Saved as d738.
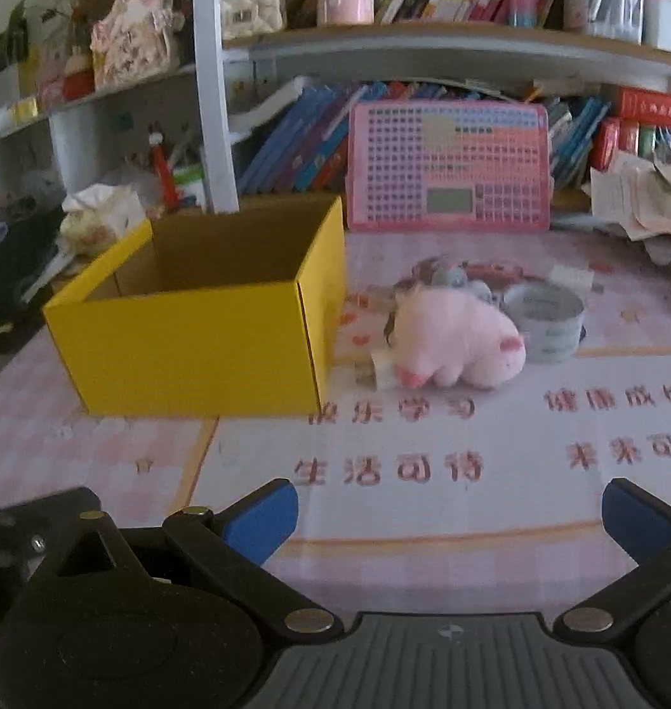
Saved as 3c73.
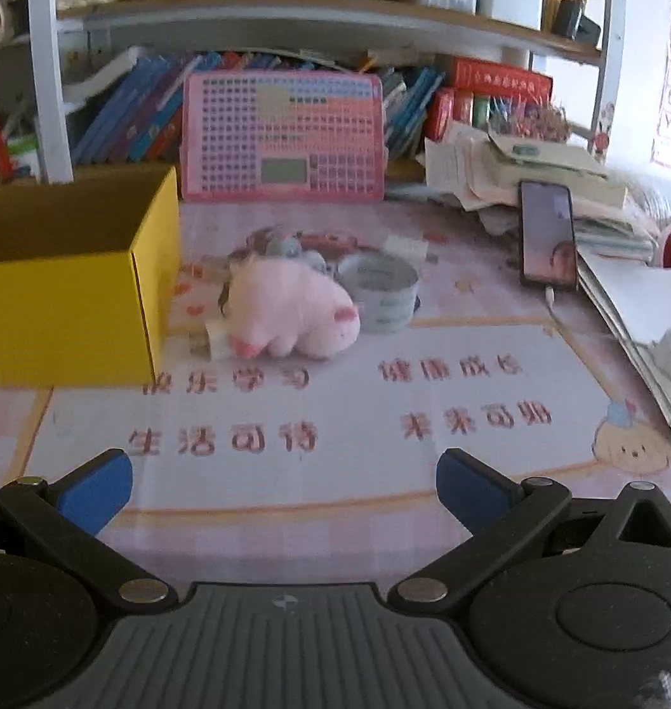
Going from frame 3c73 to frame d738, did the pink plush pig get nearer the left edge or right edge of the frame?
right edge
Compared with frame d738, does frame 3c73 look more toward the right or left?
right
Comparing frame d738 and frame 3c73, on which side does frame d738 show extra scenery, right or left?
left
